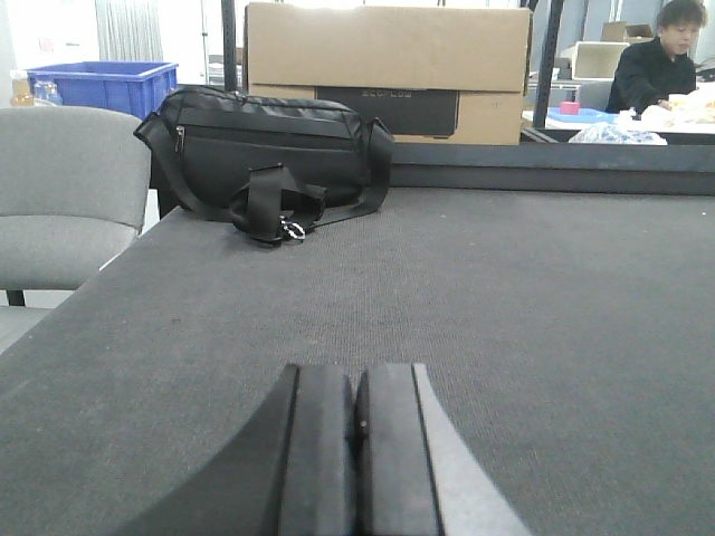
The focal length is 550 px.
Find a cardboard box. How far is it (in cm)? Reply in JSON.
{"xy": [385, 68], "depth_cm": 88.1}
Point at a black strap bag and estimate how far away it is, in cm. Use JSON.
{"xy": [268, 152], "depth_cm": 76.3}
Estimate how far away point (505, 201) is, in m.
0.852
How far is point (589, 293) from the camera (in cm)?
54.1
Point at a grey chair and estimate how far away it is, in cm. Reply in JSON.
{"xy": [60, 190], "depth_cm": 115.1}
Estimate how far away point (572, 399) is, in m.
0.374
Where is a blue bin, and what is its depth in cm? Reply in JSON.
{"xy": [104, 85], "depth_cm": 137.6}
